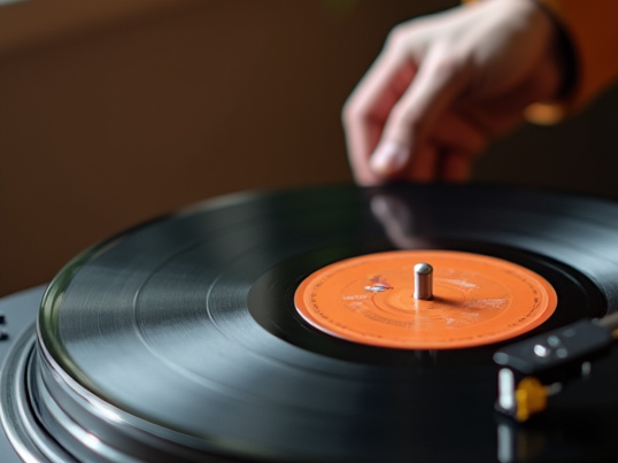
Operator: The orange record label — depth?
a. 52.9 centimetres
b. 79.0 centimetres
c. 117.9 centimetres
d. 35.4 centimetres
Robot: b
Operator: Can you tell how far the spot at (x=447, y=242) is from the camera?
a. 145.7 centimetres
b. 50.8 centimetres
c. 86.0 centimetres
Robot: c
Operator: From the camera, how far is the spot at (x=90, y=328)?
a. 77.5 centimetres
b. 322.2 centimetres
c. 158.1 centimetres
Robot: a
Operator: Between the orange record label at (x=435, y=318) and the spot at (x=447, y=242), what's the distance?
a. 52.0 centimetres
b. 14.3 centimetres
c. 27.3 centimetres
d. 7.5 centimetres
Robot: d
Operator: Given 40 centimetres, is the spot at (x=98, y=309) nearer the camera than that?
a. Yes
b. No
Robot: b
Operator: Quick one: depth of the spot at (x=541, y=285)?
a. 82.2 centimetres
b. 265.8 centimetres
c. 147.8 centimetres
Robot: a
